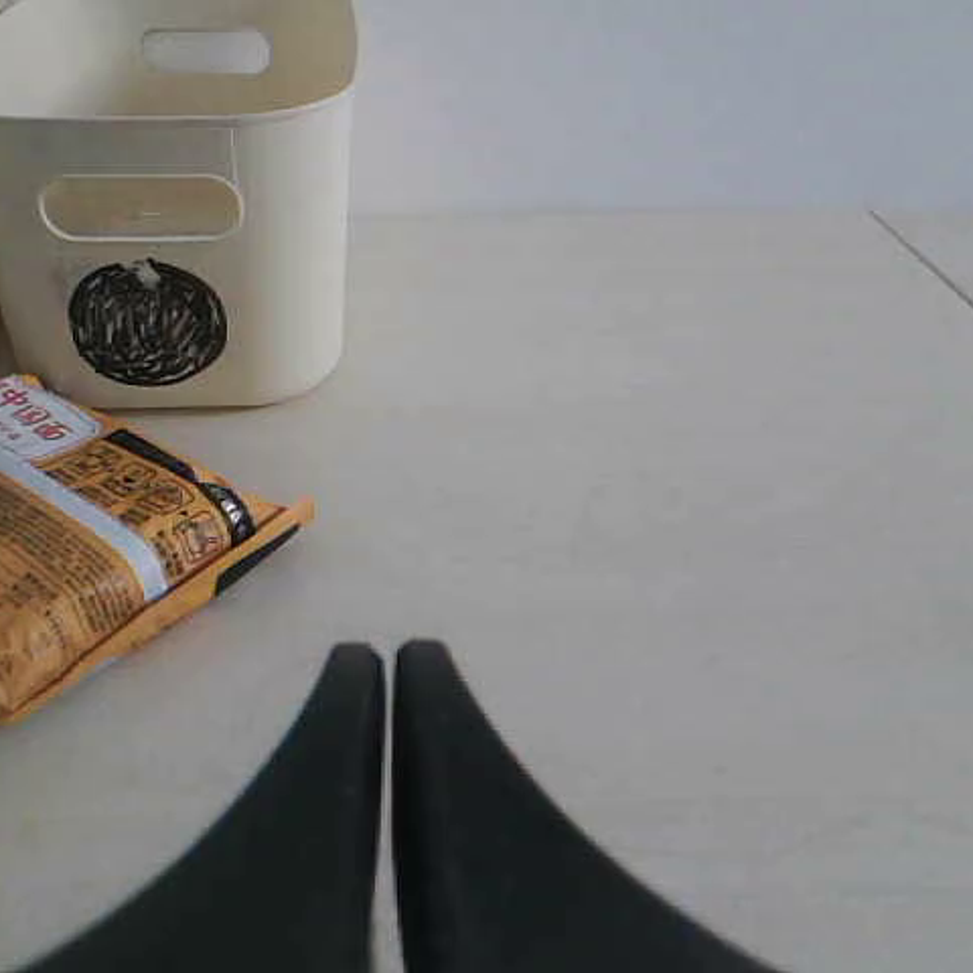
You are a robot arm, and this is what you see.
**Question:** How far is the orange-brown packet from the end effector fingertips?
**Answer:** 10.0 in

